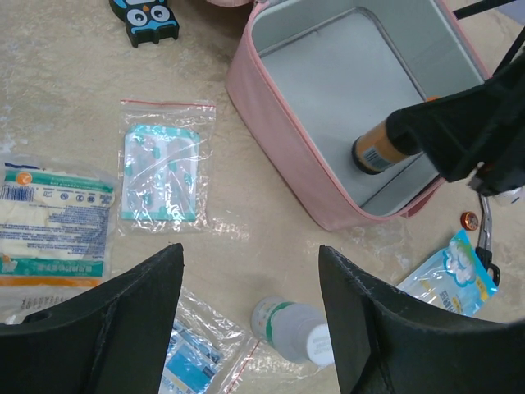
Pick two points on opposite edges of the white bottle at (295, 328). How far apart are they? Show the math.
Physical size: about 4.3 cm
Opposite edges: (287, 358), (303, 303)
Size in the image = sqrt((303 - 287)^2 + (358 - 303)^2) = 57 px
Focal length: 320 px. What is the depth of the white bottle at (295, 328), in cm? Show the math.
Distance = focal length * physical size / size in the image = 320 * 4.3 / 57 = 24.1 cm
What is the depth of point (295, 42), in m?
0.374
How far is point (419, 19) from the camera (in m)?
0.380
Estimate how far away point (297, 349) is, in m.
0.228
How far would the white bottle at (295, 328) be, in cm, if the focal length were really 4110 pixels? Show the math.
Distance = focal length * physical size / size in the image = 4110 * 4.3 / 57 = 310.1 cm
